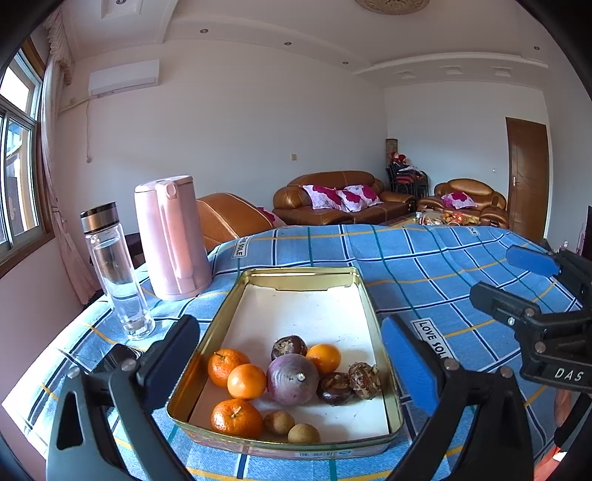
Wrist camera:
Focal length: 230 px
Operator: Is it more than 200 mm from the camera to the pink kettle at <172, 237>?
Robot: Yes
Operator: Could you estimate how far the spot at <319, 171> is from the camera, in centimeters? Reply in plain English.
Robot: The range from the camera to the spot at <319, 171> is 316.3 cm.
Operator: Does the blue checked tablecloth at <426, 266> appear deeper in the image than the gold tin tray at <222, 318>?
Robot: Yes
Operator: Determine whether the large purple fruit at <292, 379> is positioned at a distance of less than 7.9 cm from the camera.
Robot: No
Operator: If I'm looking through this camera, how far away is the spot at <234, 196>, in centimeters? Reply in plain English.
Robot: From the lens, the spot at <234, 196> is about 151.2 cm away.
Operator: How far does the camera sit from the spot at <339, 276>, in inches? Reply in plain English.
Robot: From the lens, the spot at <339, 276> is about 14.8 in away.
